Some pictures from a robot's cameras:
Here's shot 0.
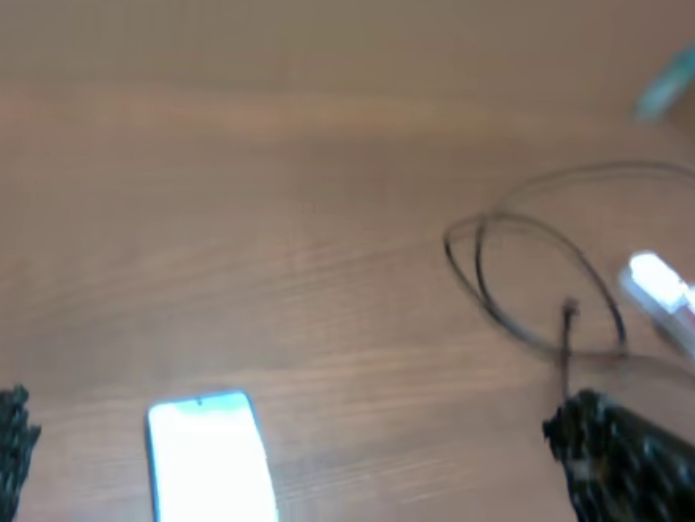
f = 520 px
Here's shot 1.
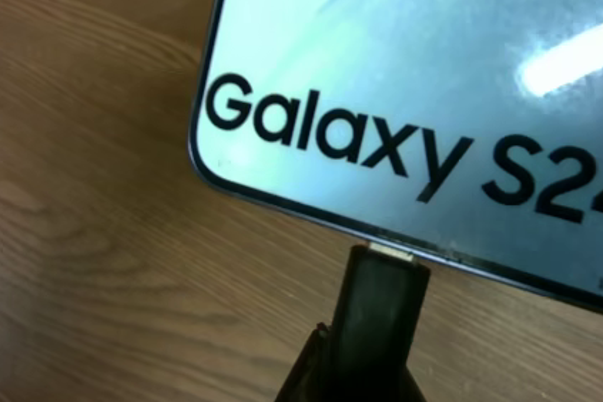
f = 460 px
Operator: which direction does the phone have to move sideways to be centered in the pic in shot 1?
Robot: Left.
